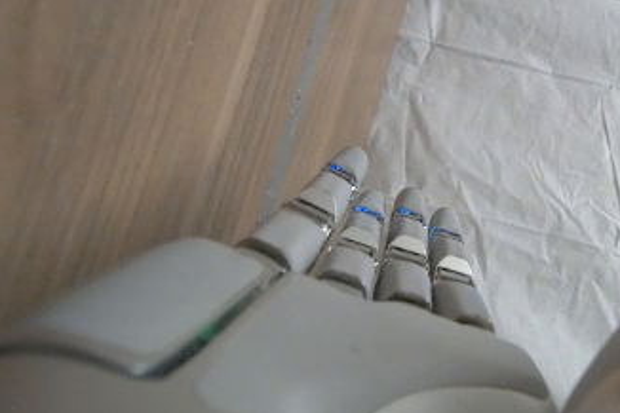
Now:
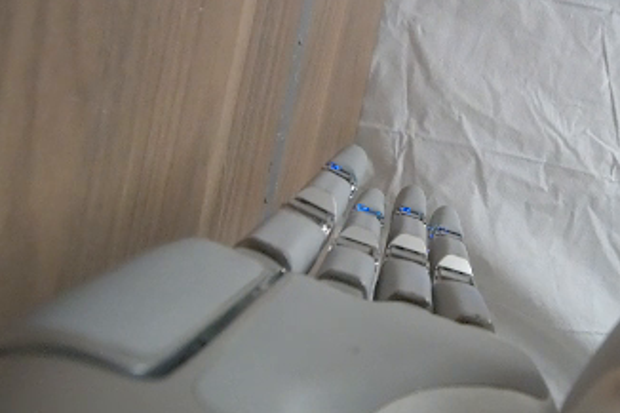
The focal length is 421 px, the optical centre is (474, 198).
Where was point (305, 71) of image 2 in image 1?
[302, 127]
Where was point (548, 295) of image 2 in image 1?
[552, 380]
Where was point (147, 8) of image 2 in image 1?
[125, 30]
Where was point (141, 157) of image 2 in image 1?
[97, 199]
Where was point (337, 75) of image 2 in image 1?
[335, 136]
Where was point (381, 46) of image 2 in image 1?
[381, 113]
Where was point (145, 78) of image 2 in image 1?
[113, 109]
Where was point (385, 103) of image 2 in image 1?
[382, 169]
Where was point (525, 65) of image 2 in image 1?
[526, 135]
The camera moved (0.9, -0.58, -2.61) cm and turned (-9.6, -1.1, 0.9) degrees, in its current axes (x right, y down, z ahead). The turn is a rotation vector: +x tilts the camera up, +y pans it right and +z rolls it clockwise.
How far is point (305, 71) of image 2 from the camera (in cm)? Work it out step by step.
Match in image 1: (302, 127)
Lens distortion: small, but non-square pixels can throw off triangulation
Depth by eye ~ 31.9 cm
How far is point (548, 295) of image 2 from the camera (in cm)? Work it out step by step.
Match in image 1: (552, 380)
Lens distortion: small, but non-square pixels can throw off triangulation
Depth by eye ~ 58.2 cm
